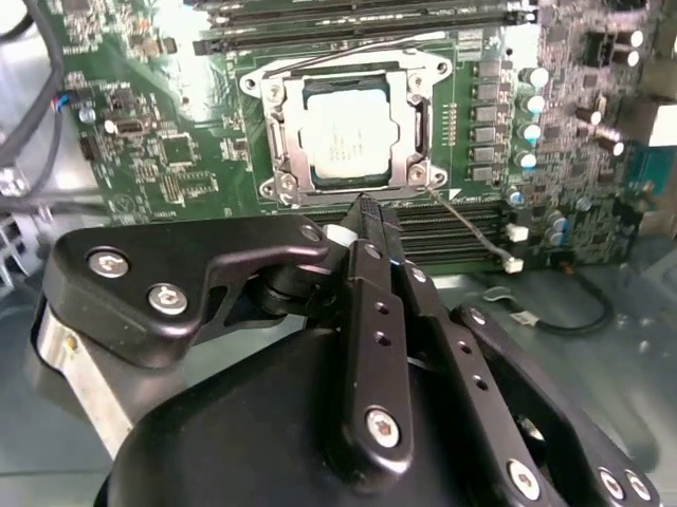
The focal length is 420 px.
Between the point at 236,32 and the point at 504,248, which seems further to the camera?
the point at 504,248

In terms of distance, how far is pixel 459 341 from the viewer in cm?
9.4

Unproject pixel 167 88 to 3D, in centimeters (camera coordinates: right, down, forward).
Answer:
(-8.5, -8.2, 21.0)

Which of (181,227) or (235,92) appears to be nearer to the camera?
(181,227)

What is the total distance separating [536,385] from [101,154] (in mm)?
234

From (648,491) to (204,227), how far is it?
103mm

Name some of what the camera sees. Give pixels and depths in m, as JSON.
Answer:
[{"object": "cpu", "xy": [345, 144], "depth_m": 0.213}]

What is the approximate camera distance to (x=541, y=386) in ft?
0.315

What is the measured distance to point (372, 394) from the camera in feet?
0.220

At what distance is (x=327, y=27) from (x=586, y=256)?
0.643 ft

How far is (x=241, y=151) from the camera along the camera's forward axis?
22.4 cm

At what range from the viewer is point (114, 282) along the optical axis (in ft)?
0.226

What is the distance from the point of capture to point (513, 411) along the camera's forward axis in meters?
0.099

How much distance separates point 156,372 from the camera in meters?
0.070

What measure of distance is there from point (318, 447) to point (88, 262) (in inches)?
1.90

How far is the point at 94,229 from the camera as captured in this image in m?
0.077

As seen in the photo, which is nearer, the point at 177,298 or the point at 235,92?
the point at 177,298

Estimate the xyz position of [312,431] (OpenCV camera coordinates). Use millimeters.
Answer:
(-4, 28, 65)
